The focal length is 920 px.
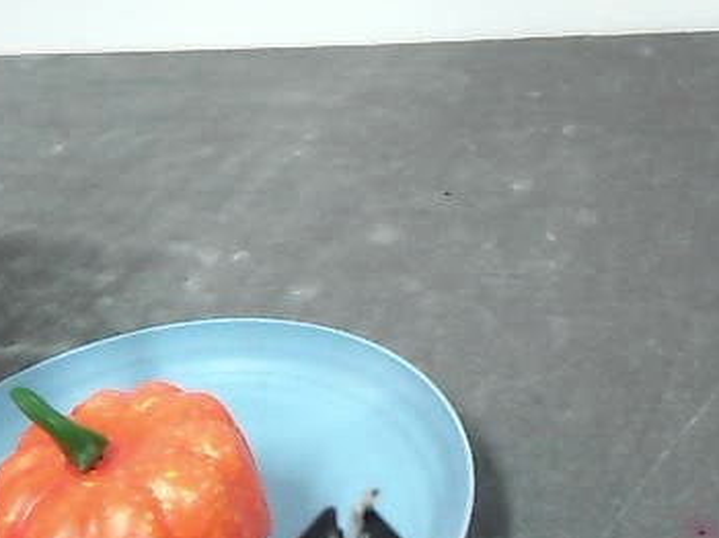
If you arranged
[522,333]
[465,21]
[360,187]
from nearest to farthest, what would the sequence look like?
[522,333], [360,187], [465,21]

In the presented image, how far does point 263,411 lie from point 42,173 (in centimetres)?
33.6

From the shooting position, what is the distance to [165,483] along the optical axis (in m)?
0.243

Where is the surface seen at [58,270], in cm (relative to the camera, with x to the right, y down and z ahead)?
(-15.9, 0.1, 49.0)

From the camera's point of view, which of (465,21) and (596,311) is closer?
(596,311)

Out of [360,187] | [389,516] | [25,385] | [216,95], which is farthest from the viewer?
[216,95]

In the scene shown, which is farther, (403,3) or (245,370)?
(403,3)

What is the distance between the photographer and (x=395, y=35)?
79.2cm

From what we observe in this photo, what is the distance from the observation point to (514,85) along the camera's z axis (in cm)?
66.0

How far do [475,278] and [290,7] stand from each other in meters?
0.451

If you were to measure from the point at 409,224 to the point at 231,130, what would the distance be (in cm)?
20.8

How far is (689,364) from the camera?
35.4 cm

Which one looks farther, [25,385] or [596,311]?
[596,311]

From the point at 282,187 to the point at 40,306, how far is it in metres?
0.162

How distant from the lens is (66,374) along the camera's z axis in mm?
362

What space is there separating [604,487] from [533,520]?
0.028 m

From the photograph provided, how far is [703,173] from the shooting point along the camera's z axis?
0.500 m

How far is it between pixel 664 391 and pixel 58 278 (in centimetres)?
30.5

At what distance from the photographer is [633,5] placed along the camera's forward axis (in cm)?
72.8

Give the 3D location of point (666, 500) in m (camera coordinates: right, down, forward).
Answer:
(0.099, 0.074, 0.294)

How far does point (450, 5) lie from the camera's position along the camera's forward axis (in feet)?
2.519

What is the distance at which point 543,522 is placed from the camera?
0.956 feet

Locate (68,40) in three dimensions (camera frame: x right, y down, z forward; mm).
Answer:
(-270, -212, 883)
